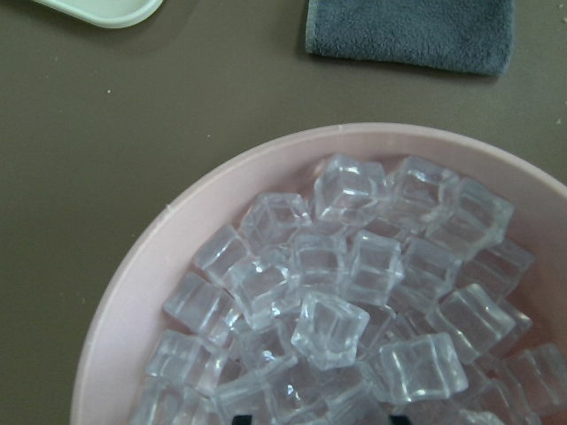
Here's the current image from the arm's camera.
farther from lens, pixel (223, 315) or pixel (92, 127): pixel (92, 127)
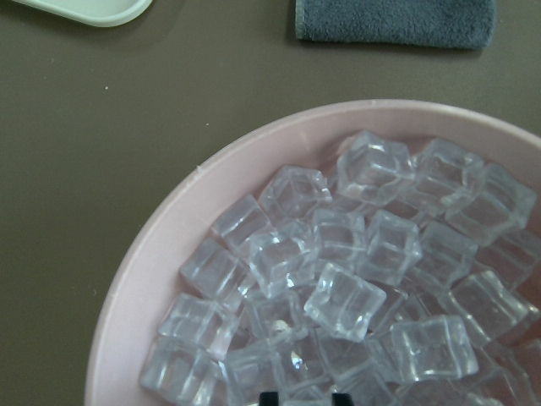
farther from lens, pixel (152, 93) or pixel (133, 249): pixel (152, 93)
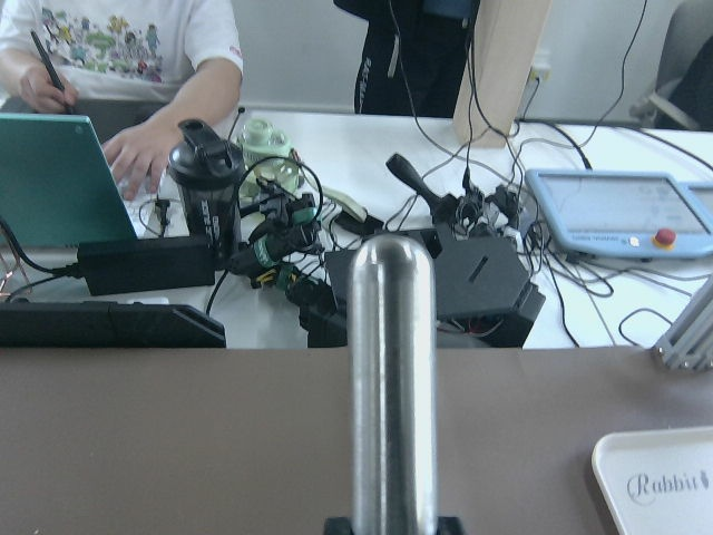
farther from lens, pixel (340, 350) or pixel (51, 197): pixel (51, 197)
